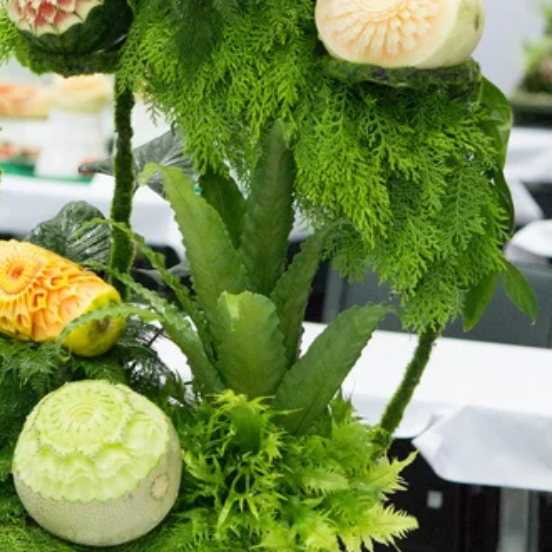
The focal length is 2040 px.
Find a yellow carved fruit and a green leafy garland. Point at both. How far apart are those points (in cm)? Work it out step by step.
Yellow carved fruit: at (400, 7), depth: about 206.4 cm
Green leafy garland: at (280, 57), depth: about 216.0 cm
Difference in the image plane: about 12.8 cm
Depth difference = 216.0 - 206.4 = 9.6 cm
Straight-line distance = sqrt(difference in the image plane^2 + depth difference^2) = sqrt(12.8^2 + 9.6^2) = 16.0 cm
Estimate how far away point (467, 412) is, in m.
3.22
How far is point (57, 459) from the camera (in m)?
2.04
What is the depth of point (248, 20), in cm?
217.0
